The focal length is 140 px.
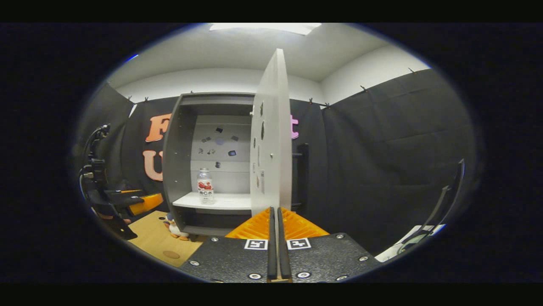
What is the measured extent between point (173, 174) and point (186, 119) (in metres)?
0.33

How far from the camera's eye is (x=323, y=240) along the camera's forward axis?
0.06m

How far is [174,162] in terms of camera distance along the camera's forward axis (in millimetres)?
466

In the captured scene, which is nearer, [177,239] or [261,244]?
[261,244]

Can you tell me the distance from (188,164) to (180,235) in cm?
44.0

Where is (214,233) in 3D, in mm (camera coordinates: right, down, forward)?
(-266, 402, 484)

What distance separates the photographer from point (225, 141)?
79.9cm

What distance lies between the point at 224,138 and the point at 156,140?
24.15 inches

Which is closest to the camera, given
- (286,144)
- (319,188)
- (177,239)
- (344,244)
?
(344,244)

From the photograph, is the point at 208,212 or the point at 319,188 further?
the point at 319,188

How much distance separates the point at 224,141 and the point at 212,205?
447mm

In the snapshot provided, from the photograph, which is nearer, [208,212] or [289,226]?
[289,226]

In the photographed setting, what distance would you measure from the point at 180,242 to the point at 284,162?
0.64 m

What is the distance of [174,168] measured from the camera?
1.519ft

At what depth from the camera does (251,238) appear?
0.07 m

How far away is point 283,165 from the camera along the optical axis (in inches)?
5.30

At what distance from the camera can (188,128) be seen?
0.62 metres

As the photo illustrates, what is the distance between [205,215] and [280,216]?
2.566 ft

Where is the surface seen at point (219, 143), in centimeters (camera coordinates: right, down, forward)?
(-32.6, -9.3, 78.6)

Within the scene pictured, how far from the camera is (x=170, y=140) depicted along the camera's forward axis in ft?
1.37

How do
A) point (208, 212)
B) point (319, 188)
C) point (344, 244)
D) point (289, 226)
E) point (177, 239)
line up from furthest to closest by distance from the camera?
point (319, 188) > point (208, 212) > point (177, 239) > point (289, 226) > point (344, 244)

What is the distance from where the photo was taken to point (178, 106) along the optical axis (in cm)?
44.5

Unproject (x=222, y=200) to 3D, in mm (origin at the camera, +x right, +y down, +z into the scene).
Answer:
(-242, 245, 597)
